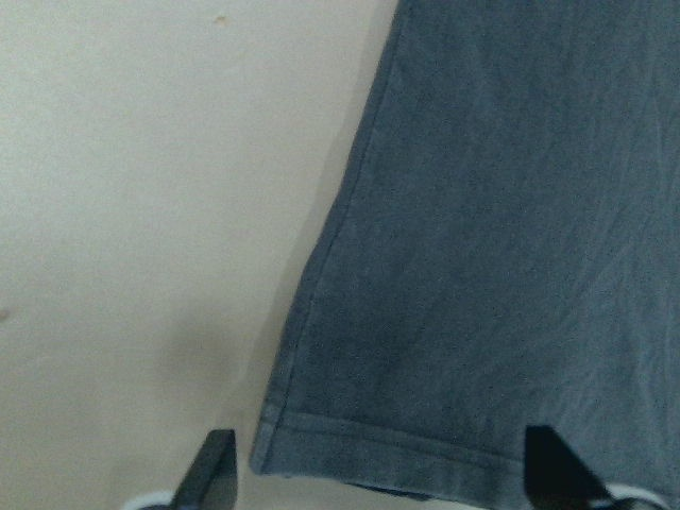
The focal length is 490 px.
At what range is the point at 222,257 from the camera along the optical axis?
0.19m

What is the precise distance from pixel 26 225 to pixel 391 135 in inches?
5.80

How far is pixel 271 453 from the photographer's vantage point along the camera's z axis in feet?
0.62

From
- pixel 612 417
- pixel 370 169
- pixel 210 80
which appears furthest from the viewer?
pixel 612 417

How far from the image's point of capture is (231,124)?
0.630ft

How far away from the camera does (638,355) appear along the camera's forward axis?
0.27 metres

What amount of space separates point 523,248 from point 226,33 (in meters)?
0.17

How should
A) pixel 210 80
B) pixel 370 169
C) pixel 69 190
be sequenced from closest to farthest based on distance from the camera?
1. pixel 69 190
2. pixel 210 80
3. pixel 370 169

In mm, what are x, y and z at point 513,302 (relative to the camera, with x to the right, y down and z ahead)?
(85, 22, 243)

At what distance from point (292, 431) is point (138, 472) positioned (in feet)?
0.18

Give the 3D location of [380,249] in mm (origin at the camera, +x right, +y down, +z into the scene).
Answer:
(18, -3, 216)

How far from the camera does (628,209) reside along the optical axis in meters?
0.27

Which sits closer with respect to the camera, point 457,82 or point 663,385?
point 457,82

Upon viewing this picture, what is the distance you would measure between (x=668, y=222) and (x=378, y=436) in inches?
8.24

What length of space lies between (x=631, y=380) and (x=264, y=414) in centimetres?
20.3

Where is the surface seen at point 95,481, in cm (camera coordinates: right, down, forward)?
(-8.3, 7.6, 16.7)

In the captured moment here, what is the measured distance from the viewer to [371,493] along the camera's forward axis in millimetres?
210

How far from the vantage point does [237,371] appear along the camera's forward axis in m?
0.19

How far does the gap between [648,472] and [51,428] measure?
291mm

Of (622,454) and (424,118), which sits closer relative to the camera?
(424,118)

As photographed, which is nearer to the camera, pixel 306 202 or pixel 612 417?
pixel 306 202

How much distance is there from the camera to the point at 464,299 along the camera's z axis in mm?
232

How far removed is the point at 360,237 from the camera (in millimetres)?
213
